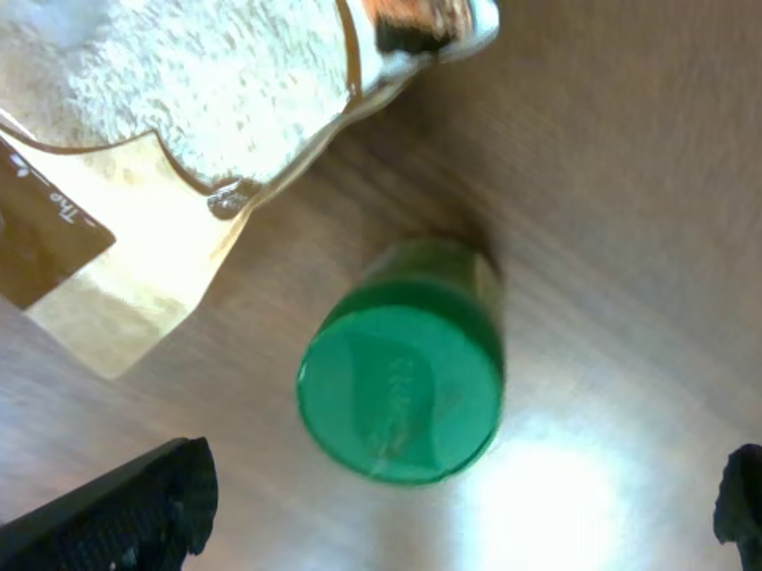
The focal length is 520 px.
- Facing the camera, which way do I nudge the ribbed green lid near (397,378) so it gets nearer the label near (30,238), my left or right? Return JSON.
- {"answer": "right"}
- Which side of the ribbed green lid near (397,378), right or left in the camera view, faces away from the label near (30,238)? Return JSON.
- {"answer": "right"}
